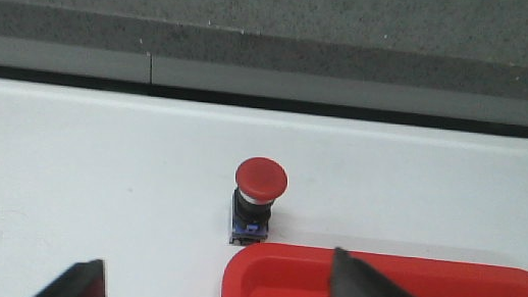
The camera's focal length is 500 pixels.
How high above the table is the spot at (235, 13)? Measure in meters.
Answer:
around 0.097 m
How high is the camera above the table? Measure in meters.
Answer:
around 0.363 m
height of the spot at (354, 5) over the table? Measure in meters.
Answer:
around 0.096 m
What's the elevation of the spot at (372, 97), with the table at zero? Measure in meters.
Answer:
around 0.024 m
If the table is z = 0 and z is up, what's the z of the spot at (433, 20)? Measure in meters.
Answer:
around 0.096 m
